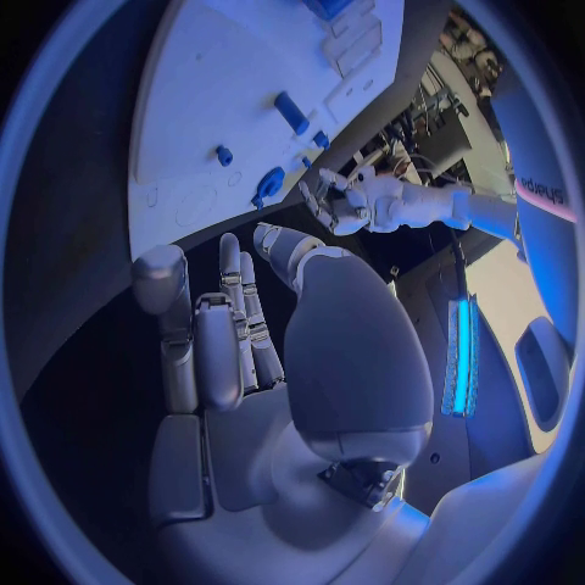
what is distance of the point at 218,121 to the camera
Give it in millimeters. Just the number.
109
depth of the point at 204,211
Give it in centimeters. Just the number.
22
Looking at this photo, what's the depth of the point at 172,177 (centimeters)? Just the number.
12
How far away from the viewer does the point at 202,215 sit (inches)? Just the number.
9
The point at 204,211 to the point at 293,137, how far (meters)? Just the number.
0.17
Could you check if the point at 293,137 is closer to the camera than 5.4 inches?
no
